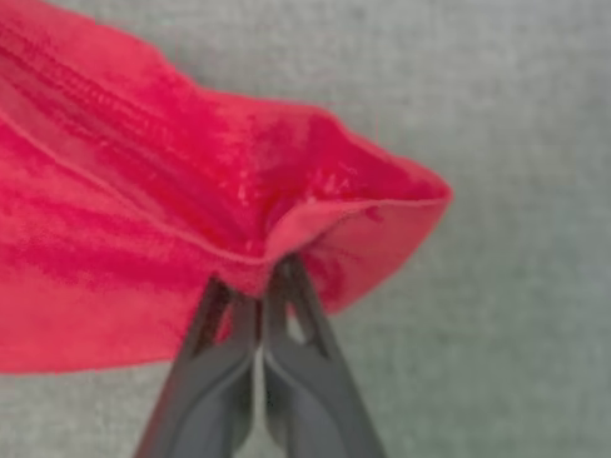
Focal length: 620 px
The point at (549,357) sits 12.4 centimeters from the camera.
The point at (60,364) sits 12.9 centimeters from the camera.
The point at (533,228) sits 12.6 centimeters from the camera.
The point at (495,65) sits 13.0 centimeters from the camera.
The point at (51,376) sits 13.1 centimeters from the camera.
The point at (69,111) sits 12.6 centimeters from the camera.
